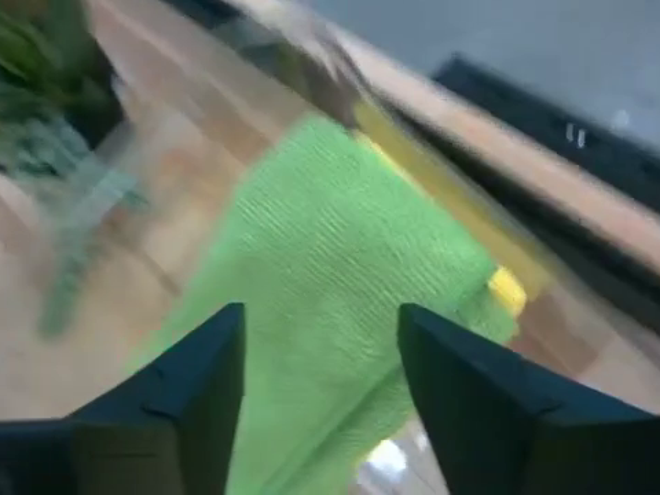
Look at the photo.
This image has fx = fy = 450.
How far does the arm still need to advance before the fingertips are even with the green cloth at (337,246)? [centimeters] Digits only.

5.0

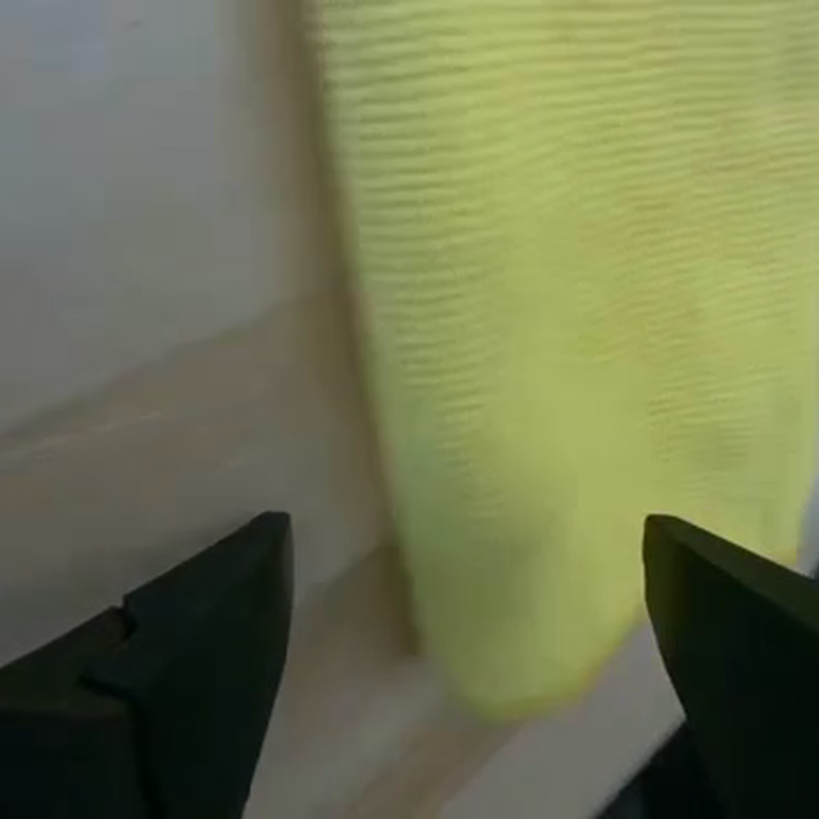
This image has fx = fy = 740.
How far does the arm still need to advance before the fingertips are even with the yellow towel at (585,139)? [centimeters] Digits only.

1.6

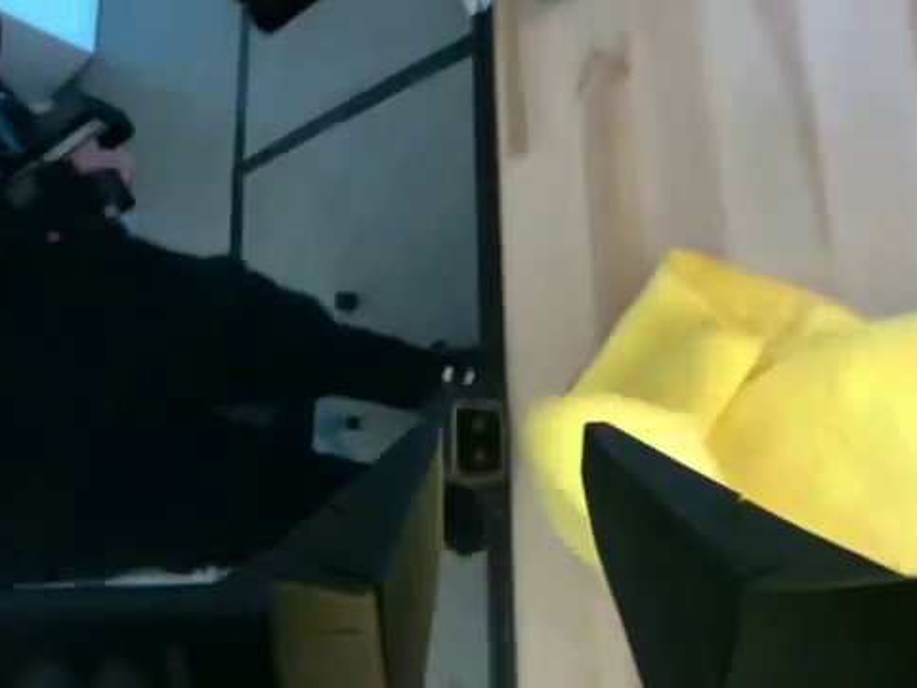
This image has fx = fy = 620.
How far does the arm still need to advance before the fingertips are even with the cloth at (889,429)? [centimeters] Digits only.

12.6

